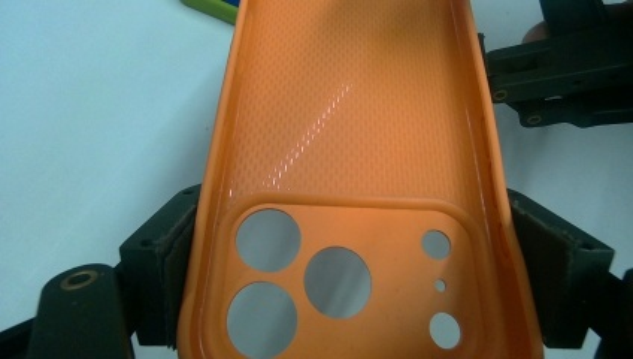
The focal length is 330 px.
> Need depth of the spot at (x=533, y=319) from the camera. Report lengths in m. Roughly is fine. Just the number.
0.07
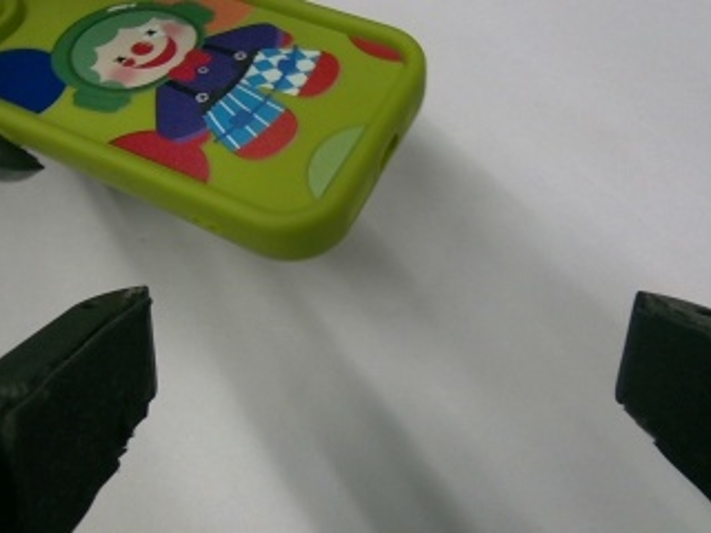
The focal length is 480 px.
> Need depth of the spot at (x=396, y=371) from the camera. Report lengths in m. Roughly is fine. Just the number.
0.16
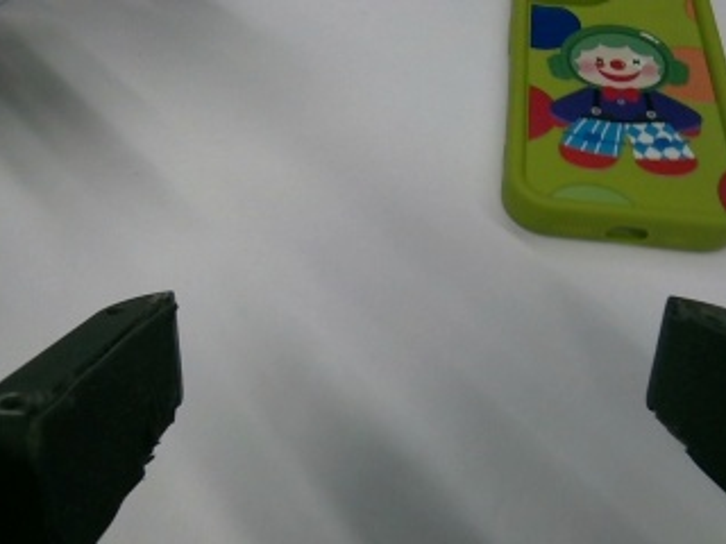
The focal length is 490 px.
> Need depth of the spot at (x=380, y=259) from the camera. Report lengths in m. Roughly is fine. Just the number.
0.16
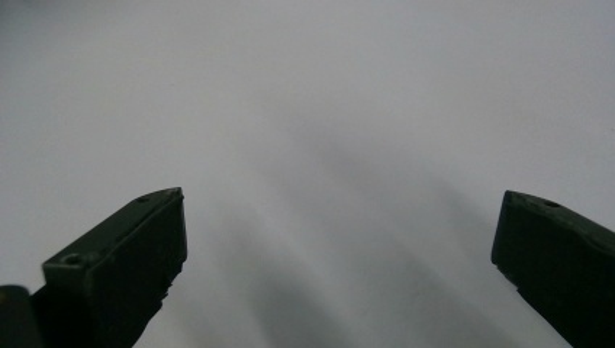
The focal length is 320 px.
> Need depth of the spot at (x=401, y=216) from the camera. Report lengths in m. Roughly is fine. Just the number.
0.13
